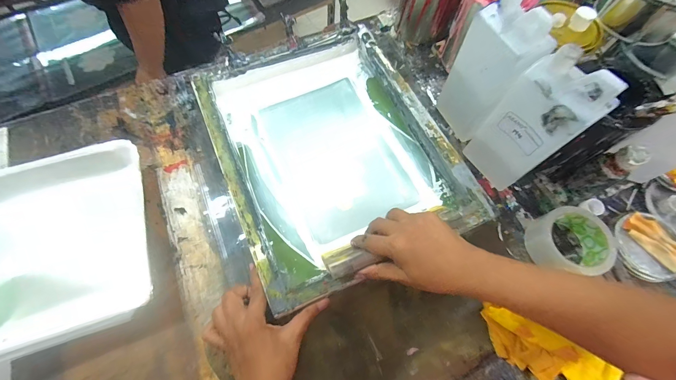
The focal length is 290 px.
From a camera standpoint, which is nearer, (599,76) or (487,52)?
(599,76)

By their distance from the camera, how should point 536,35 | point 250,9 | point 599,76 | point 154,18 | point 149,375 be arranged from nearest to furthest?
1. point 599,76
2. point 536,35
3. point 149,375
4. point 154,18
5. point 250,9

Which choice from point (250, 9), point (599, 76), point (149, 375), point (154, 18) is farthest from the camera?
point (250, 9)

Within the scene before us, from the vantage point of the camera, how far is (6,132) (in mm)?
526

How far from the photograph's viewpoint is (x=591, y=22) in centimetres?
41.8

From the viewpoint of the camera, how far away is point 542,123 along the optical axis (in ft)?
1.17

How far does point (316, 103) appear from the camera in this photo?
22.15 inches

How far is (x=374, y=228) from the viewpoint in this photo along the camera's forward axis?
0.39 m

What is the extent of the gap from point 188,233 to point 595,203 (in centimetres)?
65.4

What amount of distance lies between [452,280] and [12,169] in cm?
63.7

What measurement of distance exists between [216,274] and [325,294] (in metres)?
0.17

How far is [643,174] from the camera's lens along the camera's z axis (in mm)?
451

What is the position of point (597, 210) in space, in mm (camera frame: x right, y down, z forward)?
(421, 32, 471)

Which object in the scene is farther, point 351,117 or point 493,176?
point 351,117

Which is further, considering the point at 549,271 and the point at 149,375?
the point at 149,375

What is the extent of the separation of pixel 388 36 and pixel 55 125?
0.67 metres

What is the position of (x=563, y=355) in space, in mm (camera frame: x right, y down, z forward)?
(281, 206, 363)

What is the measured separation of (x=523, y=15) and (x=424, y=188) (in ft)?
0.86

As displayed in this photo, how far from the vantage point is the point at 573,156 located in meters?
0.43

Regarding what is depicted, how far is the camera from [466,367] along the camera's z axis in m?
0.39

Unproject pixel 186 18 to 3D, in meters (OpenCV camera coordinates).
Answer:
(-0.356, -0.404, 0.685)

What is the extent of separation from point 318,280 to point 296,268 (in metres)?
0.05

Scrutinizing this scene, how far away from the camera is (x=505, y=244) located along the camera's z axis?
455mm
